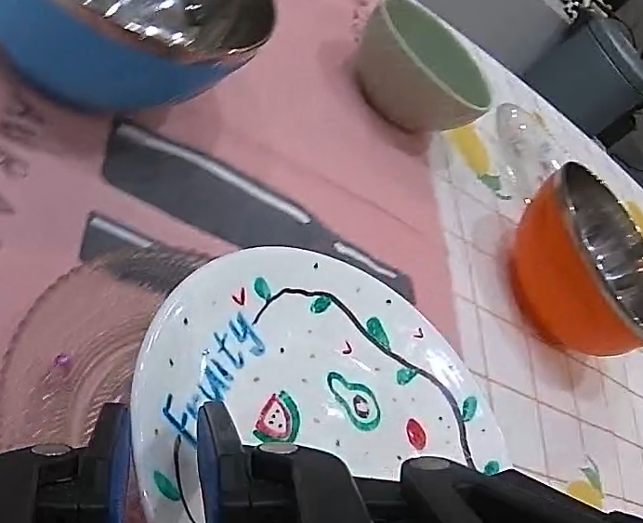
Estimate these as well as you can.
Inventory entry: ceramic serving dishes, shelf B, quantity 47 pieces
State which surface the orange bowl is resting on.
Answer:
The orange bowl is on the white tiled-pattern cloth with lemons on it.
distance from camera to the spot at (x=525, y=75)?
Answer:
Roughly 179.4 cm
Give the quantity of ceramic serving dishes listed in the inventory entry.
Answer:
47 pieces
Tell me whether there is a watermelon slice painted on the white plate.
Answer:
Yes, a watermelon slice is painted on it.
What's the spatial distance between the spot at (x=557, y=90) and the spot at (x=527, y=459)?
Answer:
Roughly 151.4 cm
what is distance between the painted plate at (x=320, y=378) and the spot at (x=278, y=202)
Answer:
Roughly 13.7 cm
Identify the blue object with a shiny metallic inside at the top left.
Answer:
It is a blue metal bowl.
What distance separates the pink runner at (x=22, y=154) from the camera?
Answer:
Roughly 23.9 cm
